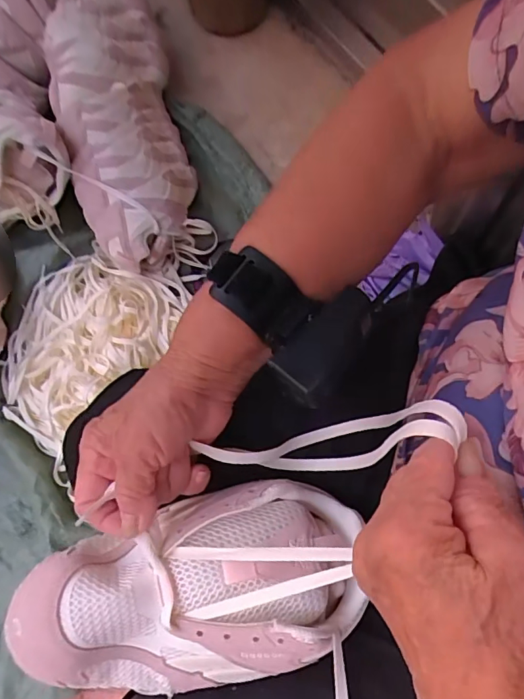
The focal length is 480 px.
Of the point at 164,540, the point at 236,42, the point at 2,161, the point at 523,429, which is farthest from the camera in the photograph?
the point at 236,42

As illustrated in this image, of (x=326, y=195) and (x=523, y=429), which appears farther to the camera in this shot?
(x=326, y=195)

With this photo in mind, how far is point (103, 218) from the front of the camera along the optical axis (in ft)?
2.595

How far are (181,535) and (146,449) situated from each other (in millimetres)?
65

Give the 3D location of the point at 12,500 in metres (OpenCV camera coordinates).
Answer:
(-0.368, 0.234, 0.743)

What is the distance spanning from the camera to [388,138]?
261 mm

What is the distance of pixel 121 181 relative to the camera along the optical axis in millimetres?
772

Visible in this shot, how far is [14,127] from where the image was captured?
72.8 centimetres

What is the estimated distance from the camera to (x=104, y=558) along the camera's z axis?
0.991 feet

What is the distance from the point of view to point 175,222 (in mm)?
793

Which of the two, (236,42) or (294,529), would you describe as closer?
(294,529)

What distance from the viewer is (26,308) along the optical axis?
866 mm

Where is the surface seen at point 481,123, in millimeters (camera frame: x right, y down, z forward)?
(109, -108, 243)

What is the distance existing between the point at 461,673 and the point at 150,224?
725 mm

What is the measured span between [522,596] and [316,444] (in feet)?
0.650

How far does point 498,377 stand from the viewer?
0.267 meters

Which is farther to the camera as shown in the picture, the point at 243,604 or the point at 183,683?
the point at 183,683

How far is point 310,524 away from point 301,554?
53 mm

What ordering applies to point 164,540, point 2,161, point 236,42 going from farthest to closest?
point 236,42, point 2,161, point 164,540

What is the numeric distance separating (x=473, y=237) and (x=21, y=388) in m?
0.722

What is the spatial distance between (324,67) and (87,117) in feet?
1.192

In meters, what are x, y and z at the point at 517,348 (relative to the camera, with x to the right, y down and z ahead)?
(0.127, 0.000, 0.225)

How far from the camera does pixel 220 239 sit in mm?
878
